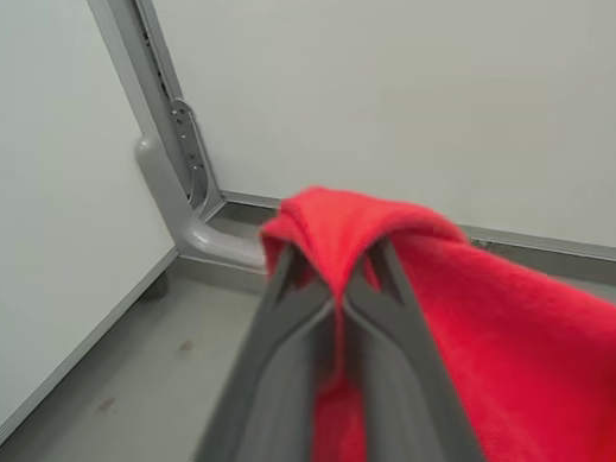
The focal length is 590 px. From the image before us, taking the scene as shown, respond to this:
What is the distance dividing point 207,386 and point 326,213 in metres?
0.666

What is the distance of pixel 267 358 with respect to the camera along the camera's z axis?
0.245ft

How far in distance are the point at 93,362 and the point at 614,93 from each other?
0.710m

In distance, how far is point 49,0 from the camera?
22.70 inches

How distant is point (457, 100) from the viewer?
63.1 centimetres

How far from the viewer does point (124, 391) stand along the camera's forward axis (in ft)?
2.467

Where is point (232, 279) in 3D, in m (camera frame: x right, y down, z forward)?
(-0.111, 0.070, 0.866)

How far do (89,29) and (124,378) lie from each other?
0.433m

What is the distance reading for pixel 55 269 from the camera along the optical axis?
651 millimetres

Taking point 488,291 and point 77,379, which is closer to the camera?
point 488,291

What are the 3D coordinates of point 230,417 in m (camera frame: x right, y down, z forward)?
(-0.009, 0.021, 0.067)

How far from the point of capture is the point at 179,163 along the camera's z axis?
87.1 centimetres

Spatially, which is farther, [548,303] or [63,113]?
[63,113]

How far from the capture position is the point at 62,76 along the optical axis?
0.610m

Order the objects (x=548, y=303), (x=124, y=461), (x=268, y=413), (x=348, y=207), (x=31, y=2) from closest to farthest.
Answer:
(x=268, y=413)
(x=348, y=207)
(x=548, y=303)
(x=31, y=2)
(x=124, y=461)

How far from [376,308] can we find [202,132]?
31.57 inches

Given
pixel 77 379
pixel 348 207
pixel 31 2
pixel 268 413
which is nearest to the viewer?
pixel 268 413

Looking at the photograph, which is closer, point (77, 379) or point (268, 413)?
point (268, 413)

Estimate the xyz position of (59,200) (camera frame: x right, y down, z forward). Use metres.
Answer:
(-0.271, -0.034, 0.638)

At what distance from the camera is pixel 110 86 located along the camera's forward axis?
0.668 m

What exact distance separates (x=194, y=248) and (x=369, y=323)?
73.4 cm

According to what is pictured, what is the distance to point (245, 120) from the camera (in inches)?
31.33

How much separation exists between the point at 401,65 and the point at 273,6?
16.7cm
